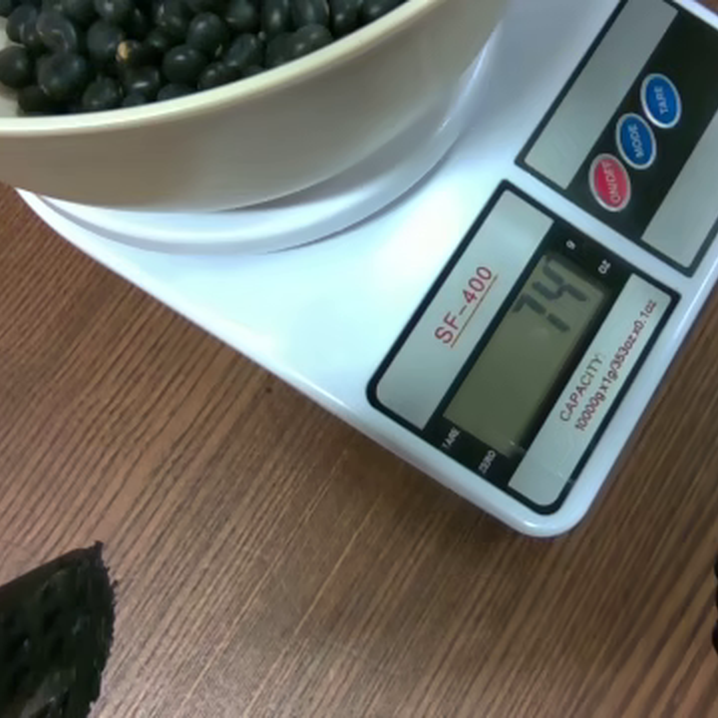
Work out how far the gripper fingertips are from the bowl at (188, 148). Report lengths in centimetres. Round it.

7 cm

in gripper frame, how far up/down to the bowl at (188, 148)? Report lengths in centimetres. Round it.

up by 6 cm

